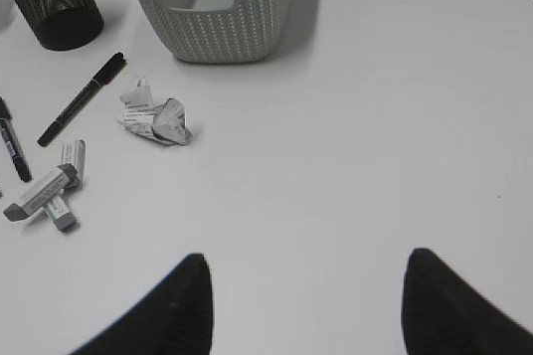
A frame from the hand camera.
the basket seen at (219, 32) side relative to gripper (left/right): left
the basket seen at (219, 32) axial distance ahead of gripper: 0.41 m
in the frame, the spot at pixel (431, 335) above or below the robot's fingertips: below
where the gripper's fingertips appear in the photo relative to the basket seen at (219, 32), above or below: below
